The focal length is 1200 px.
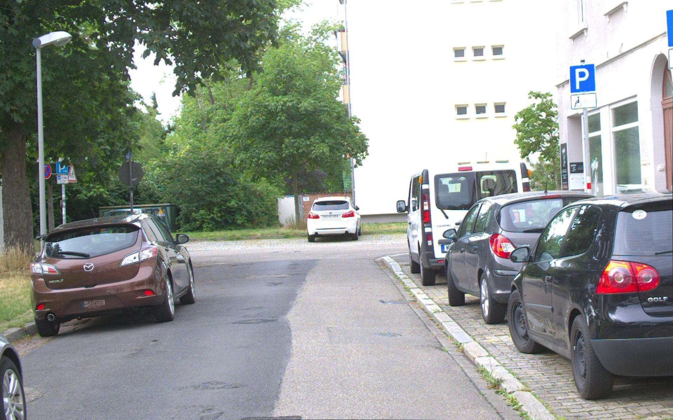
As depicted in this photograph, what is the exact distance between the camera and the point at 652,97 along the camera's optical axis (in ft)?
69.9

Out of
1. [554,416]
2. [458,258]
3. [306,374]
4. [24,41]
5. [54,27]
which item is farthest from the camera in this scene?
[54,27]

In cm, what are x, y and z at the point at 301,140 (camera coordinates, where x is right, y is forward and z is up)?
(-128, 4625, 250)

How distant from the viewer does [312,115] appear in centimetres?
4828

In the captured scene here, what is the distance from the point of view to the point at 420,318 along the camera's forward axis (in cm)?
1541

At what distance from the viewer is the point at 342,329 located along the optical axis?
13.6 m

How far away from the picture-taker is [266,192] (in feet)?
187

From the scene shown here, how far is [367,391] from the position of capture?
947 centimetres

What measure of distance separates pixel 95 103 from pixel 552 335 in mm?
14933

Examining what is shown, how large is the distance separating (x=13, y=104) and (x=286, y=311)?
31.1ft

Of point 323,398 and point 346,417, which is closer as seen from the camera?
point 346,417

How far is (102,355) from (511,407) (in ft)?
17.1

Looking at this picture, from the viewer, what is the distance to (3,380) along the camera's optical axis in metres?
7.77

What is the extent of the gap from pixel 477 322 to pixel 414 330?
32.9 inches

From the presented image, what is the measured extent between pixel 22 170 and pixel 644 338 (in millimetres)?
19955

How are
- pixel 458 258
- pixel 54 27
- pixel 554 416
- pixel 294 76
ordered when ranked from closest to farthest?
pixel 554 416 → pixel 458 258 → pixel 54 27 → pixel 294 76

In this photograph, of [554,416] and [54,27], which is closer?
[554,416]

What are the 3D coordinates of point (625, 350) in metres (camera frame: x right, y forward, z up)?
(1.98, 8.17, -0.98)

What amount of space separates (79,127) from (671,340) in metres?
20.4

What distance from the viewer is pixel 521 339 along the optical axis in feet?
37.9

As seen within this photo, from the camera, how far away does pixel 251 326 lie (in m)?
14.2

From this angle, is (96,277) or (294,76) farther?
(294,76)

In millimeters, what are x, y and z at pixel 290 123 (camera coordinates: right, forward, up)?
(-1698, 46443, 3182)
